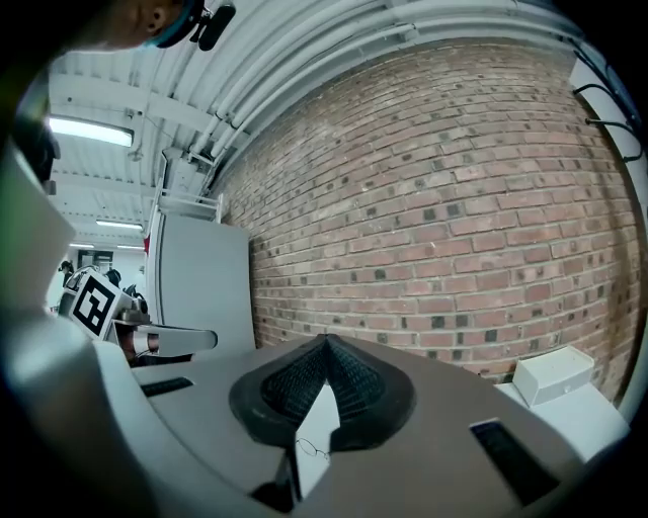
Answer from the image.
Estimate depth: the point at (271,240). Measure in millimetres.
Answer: 876 mm
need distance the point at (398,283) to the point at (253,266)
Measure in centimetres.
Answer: 89.1 cm
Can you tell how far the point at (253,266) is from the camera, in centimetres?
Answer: 97.8 cm
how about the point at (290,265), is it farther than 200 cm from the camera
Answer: nope
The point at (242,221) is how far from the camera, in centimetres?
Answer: 111.0 cm
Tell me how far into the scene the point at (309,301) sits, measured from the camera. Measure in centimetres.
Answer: 69.8 cm
